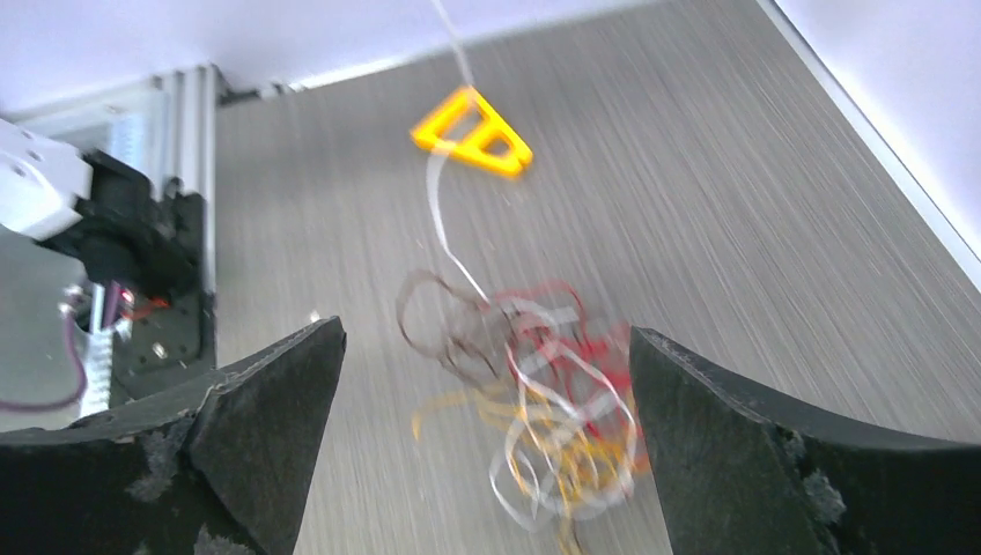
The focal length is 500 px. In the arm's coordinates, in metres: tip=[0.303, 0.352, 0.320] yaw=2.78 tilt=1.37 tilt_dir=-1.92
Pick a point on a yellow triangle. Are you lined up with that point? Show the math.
Yellow triangle: at (492, 132)
Going straight down, the gripper lands at: (510, 469)
Error right in the image ≈ -0.017 m
Error up in the image ≈ 0.351 m
Image right, in the arm's axes = (cos(yaw), sin(yaw)) = (cos(2.78), sin(2.78)) = (-0.935, 0.354)
Image up, in the arm's axes = (-sin(yaw), cos(yaw)) = (-0.354, -0.935)
Move = error right × image right + error up × image up = -0.017 × (-0.935, 0.354) + 0.351 × (-0.354, -0.935) = (-0.108, -0.334) m
Goal = tip + move = (0.303, 0.352) + (-0.108, -0.334) = (0.195, 0.018) m
Length of the move = √((-0.108)² + (-0.334)²) = 0.351 m
Lined up (within 0.02 m)? 0.351 ≥ 0.02, so no
